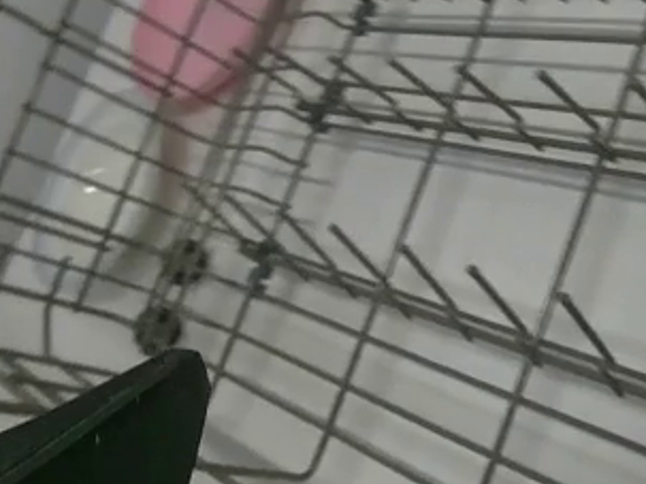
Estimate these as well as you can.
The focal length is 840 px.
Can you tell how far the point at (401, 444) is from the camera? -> around 45.7 centimetres
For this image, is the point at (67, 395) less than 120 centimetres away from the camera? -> yes
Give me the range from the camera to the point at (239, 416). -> around 56.6 centimetres
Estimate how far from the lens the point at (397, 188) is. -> around 52.3 centimetres
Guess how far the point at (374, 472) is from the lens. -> around 46.9 centimetres
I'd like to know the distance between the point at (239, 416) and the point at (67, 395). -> around 12.5 centimetres
